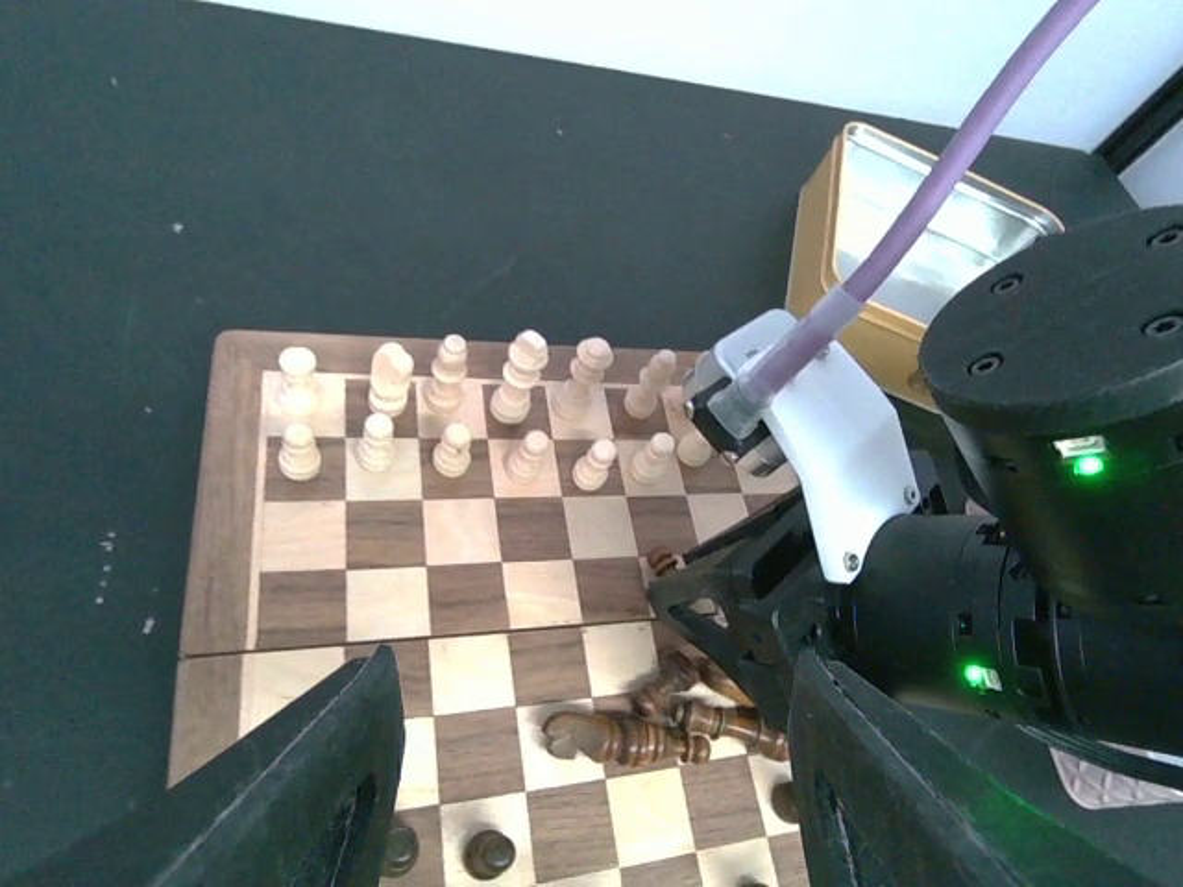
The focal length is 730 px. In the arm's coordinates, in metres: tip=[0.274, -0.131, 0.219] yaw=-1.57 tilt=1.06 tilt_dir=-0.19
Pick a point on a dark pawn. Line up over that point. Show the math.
Dark pawn: pixel (490, 854)
Where the gripper would land: (428, 829)
Error right in the image ≈ 0.021 m
Error up in the image ≈ -0.007 m
Image right, in the arm's axes = (cos(yaw), sin(yaw)) = (cos(-1.57), sin(-1.57)) = (0.001, -1.000)
Image up, in the arm's axes = (-sin(yaw), cos(yaw)) = (1.000, 0.001)
Move = error right × image right + error up × image up = 0.021 × (0.001, -1.000) + (-0.007) × (1.000, 0.001) = (-0.007, -0.021) m
New position = tip + move = (0.274, -0.131) + (-0.007, -0.021) = (0.267, -0.152) m
Length of the move = √((-0.007)² + (-0.021)²) = 0.022 m
Lined up already (within 0.02 m)? 0.022 ≥ 0.02, so no
